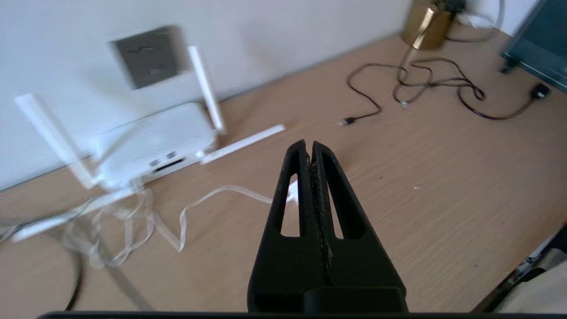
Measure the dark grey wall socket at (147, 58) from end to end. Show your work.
Actual size ~ 7.8 cm
Edges: (124, 65), (173, 51)
Size in pixels = sqrt((173 - 124)**2 + (65 - 51)**2) = 51 px
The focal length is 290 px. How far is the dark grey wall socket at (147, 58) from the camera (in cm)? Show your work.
Distance = focal length * actual size / size in pixels = 290 * 7.8 / 51 = 44.4 cm
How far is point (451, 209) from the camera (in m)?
0.480
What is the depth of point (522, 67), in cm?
70.9
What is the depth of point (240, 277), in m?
0.417
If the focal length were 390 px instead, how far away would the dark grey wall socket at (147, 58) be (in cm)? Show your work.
Distance = focal length * actual size / size in pixels = 390 * 7.8 / 51 = 59.6 cm
